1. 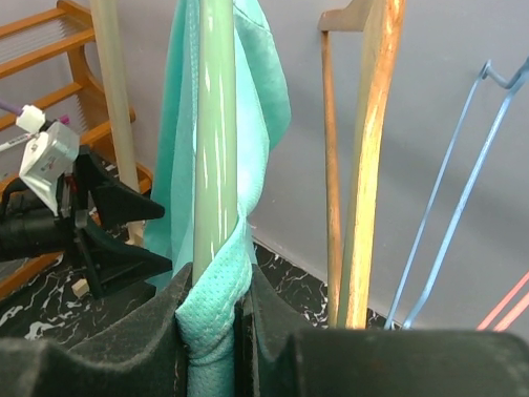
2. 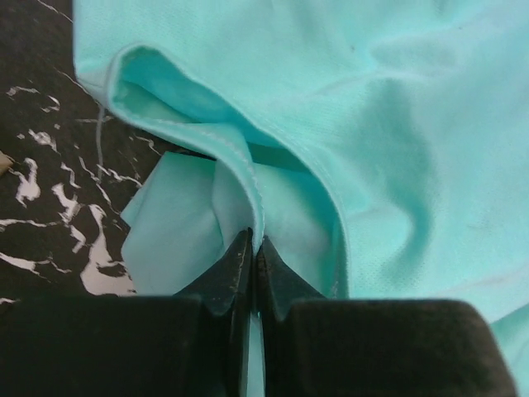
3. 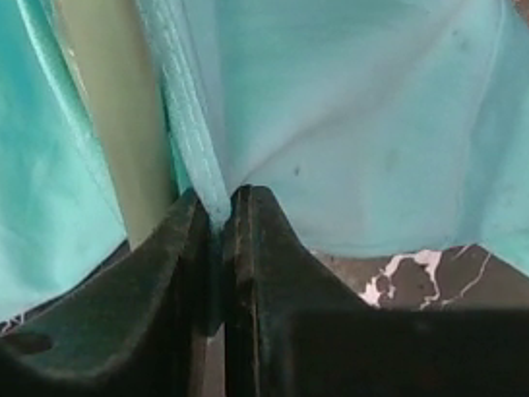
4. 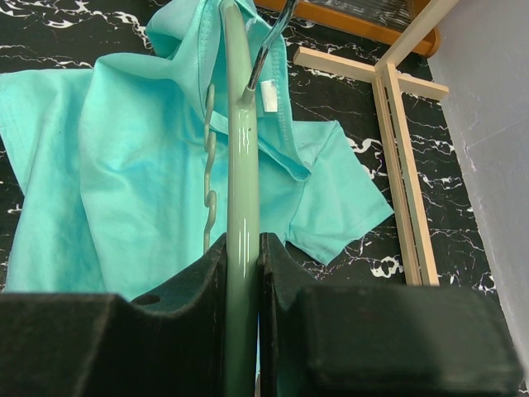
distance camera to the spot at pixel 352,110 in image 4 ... 18.6 inches
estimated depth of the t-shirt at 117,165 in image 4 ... 10.9 inches
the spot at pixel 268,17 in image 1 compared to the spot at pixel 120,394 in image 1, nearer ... the spot at pixel 120,394 in image 1
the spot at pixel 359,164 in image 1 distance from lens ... 9.7 inches
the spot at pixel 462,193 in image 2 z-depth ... 6.6 inches
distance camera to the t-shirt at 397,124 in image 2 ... 6.6 inches
